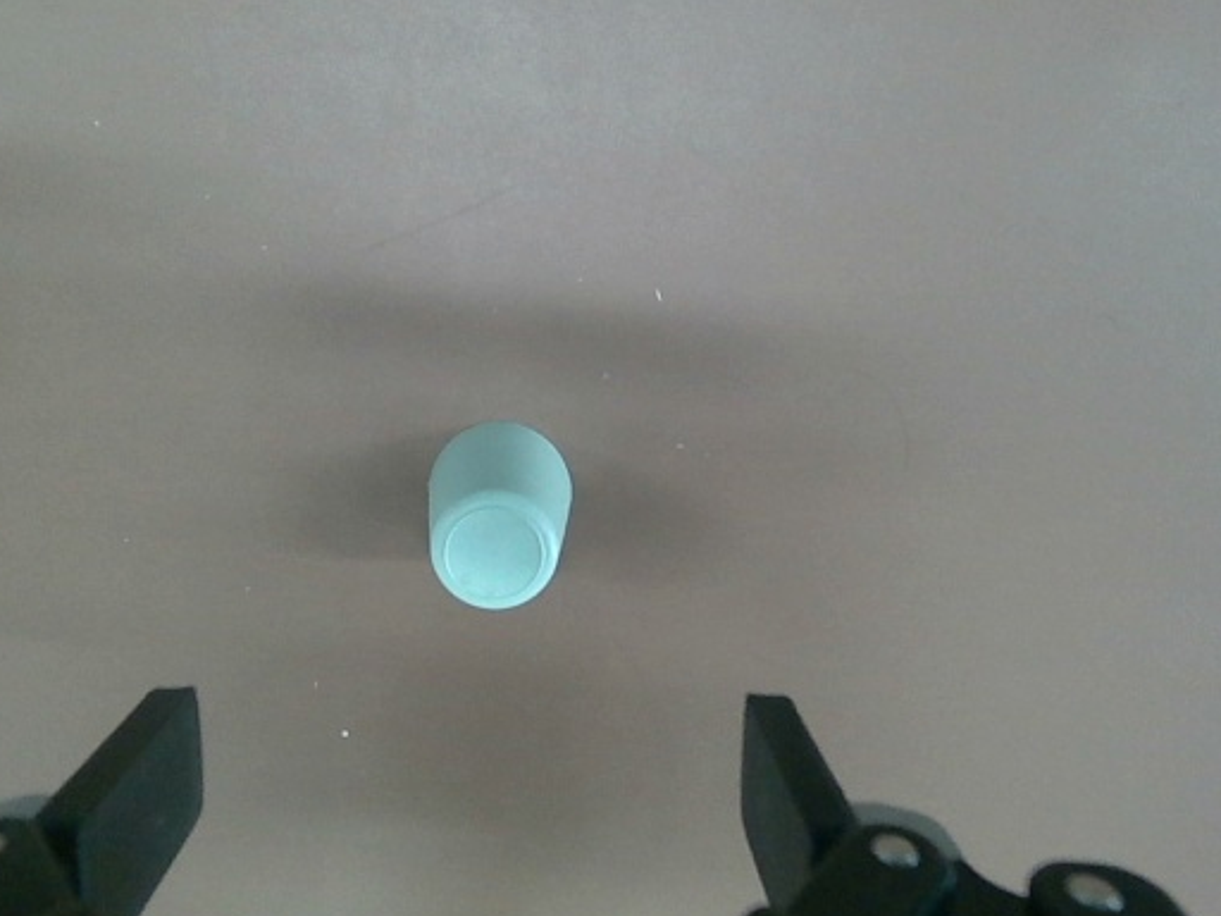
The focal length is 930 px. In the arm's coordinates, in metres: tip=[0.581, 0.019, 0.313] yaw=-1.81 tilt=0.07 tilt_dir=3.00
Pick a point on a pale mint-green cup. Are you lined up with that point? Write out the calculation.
Pale mint-green cup: at (499, 516)
Where the gripper would land: (511, 385)
Gap right in the picture: about -0.005 m
Gap up in the picture: about -0.041 m
Picture right, in the arm's axes = (cos(yaw), sin(yaw)) = (cos(-1.81), sin(-1.81)) = (-0.237, -0.972)
Picture up, in the arm's axes = (-sin(yaw), cos(yaw)) = (0.972, -0.237)
Move = gap right * picture right + gap up * picture up = -0.005 * (-0.237, -0.972) + (-0.041) * (0.972, -0.237) = (-0.039, 0.015) m
Target = tip + move = (0.581, 0.019) + (-0.039, 0.015) = (0.542, 0.034) m
Length of the move = sqrt((-0.039)^2 + 0.015^2) = 0.042 m
Lined up (within 0.02 m)? 0.042 >= 0.02, so no
